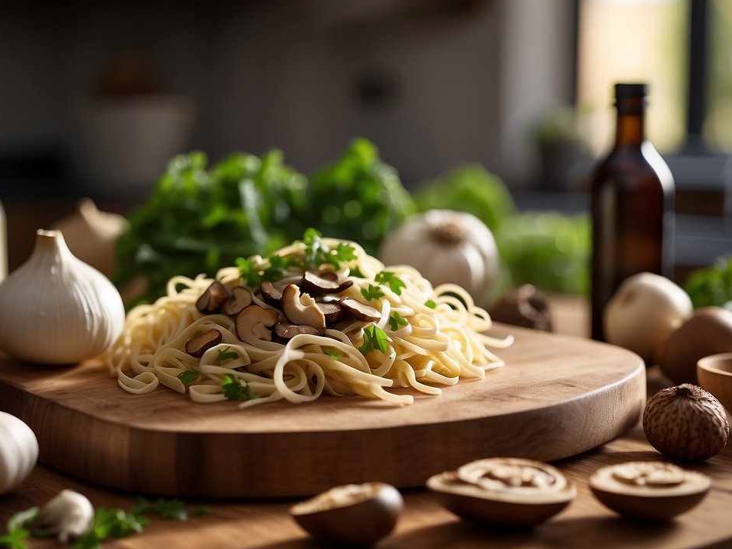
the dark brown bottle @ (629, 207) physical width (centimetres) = 5
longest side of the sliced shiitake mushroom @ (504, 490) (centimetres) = 7
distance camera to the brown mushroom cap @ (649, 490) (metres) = 0.73
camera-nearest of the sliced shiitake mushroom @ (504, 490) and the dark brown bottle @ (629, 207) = sliced shiitake mushroom
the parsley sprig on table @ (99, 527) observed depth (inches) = 28
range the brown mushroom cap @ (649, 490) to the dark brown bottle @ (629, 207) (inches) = 15
